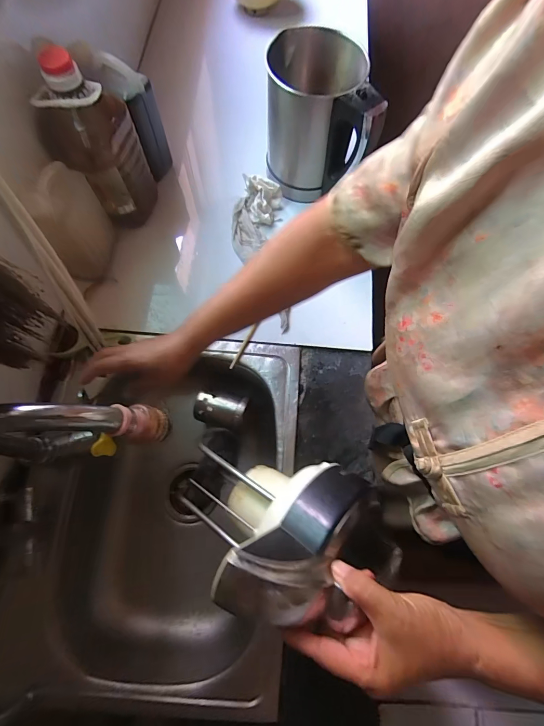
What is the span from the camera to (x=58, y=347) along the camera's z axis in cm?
57.7

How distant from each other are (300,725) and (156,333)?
0.613 meters

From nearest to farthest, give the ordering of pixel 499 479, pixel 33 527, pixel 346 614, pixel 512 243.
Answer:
pixel 512 243 → pixel 499 479 → pixel 346 614 → pixel 33 527

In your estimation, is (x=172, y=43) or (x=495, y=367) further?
(x=172, y=43)

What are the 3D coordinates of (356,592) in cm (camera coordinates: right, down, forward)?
(6.6, 18.0, 25.8)

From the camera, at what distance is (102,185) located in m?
0.584

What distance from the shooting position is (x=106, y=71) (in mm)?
577

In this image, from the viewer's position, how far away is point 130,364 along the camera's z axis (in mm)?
406

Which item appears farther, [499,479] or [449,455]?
[449,455]

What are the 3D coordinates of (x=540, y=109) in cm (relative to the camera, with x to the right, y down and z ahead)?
(12.5, -11.8, 15.6)

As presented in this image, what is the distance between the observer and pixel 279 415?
56.8cm

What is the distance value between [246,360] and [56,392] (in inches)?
12.75

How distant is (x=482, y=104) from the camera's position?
17.6 cm

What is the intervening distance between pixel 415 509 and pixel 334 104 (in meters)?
0.597

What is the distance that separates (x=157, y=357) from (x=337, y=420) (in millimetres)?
321

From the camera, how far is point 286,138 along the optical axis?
2.104 ft

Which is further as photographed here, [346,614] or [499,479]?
[346,614]

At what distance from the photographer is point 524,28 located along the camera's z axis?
0.515 ft

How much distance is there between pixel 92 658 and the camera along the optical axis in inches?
18.60

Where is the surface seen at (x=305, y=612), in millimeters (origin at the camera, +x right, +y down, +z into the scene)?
(27, 200, 264)

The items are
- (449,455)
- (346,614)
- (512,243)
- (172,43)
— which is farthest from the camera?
(172,43)

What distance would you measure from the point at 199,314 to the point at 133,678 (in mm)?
495

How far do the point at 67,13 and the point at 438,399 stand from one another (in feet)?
5.061
